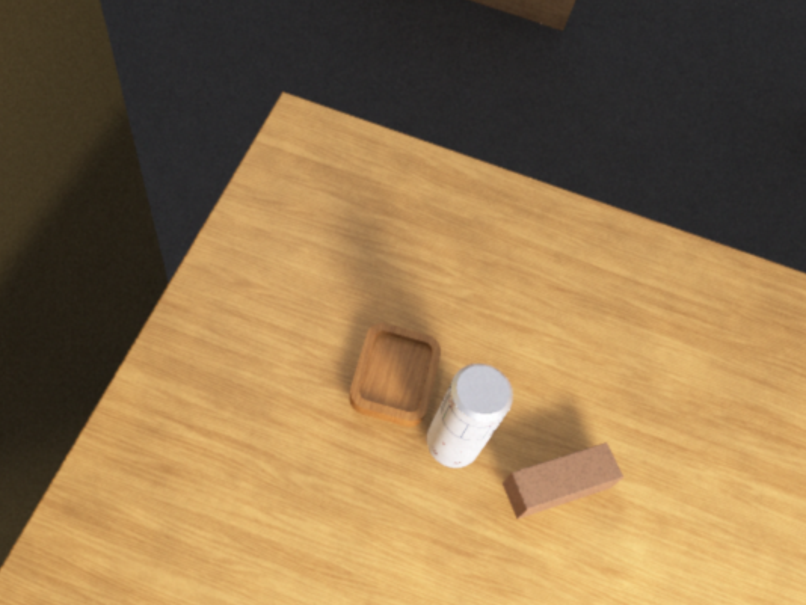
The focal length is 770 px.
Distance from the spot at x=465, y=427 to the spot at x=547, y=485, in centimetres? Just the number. 11.7
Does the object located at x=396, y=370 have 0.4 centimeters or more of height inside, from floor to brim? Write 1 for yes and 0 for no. 1
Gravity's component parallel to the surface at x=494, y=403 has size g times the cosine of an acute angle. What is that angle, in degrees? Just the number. 89
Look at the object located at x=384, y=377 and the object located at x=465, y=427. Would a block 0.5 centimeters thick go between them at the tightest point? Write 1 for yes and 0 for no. 1
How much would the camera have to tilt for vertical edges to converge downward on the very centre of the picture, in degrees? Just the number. 30
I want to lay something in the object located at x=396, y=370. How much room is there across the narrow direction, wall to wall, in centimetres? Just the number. 6.1
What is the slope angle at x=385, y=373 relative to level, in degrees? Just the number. 0
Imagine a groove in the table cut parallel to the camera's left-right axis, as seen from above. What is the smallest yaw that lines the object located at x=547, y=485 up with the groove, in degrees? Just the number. 20
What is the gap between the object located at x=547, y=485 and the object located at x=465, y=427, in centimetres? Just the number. 3.5
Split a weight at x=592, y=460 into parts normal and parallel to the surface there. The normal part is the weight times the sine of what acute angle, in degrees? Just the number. 90
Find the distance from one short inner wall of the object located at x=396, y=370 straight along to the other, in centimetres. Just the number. 8.0
